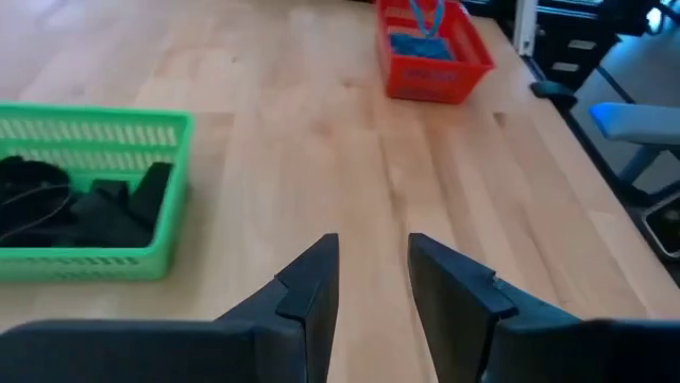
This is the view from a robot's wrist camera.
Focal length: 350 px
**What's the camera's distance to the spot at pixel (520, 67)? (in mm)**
465 millimeters

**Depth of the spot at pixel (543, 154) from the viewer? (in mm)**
357 millimeters

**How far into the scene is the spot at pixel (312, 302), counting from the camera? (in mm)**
64 millimeters

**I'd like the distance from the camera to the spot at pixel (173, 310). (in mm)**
213 millimeters

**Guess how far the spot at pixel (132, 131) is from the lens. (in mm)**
243 millimeters

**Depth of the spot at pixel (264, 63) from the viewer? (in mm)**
387 millimeters

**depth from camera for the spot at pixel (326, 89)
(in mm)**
374 millimeters

